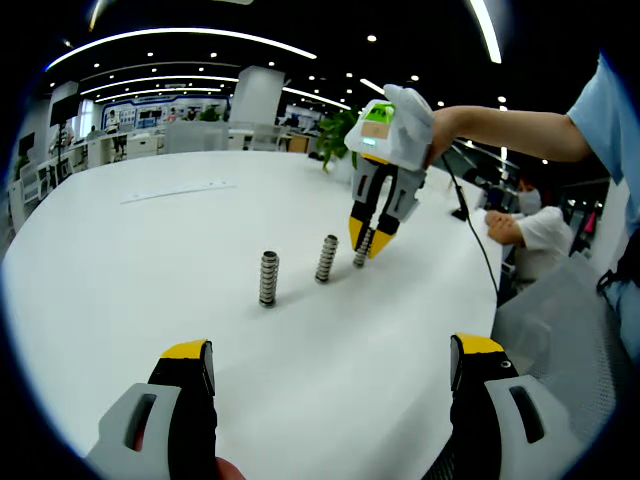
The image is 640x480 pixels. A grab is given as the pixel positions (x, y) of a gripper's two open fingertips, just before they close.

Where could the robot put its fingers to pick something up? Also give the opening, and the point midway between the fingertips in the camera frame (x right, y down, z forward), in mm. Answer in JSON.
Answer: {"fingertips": [[259, 268], [278, 297]], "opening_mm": 42, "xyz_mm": [-56, 36, 188]}

